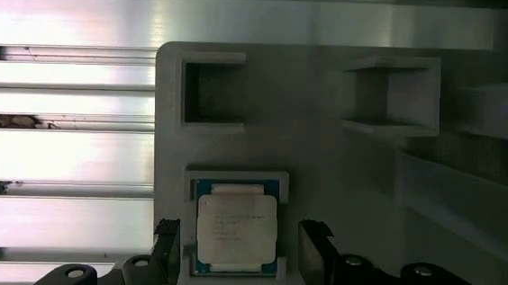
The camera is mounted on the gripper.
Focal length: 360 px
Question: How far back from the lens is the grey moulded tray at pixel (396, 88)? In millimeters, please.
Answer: ~195 millimeters

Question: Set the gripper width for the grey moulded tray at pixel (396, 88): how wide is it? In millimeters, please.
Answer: ~46 millimeters

